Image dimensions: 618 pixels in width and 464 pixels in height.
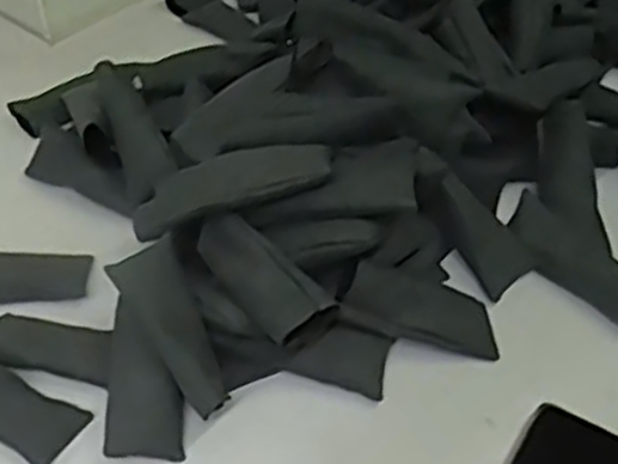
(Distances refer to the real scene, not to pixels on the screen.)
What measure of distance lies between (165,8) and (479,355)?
451mm

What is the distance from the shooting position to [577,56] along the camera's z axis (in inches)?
25.82

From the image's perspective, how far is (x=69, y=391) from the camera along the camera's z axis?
493 millimetres

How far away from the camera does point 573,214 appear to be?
22.82 inches

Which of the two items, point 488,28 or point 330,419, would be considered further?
point 488,28

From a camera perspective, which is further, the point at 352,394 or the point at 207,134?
the point at 207,134

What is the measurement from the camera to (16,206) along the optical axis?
610 millimetres

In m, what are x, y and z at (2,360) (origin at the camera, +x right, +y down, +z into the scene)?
(-0.177, 0.074, 0.500)

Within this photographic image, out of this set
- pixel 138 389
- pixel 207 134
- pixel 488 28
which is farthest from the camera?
pixel 488 28

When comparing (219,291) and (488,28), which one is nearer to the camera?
(219,291)

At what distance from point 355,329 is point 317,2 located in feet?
0.683

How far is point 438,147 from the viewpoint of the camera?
0.555 meters

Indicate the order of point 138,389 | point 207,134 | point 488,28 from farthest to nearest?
point 488,28
point 207,134
point 138,389

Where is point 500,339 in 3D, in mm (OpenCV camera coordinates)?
(116, 65, 530)

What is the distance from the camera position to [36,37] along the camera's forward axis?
2.535ft

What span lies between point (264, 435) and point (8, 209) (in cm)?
25.8

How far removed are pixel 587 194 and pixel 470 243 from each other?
8.7 cm

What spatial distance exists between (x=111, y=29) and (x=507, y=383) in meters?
0.474

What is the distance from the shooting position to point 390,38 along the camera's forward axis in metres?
0.566

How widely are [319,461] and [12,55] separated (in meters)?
0.470

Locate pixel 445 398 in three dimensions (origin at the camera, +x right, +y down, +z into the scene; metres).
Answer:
(0.078, 0.095, 0.500)

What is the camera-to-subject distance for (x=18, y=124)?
66.8 cm

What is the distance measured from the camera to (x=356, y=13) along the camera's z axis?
56.6cm
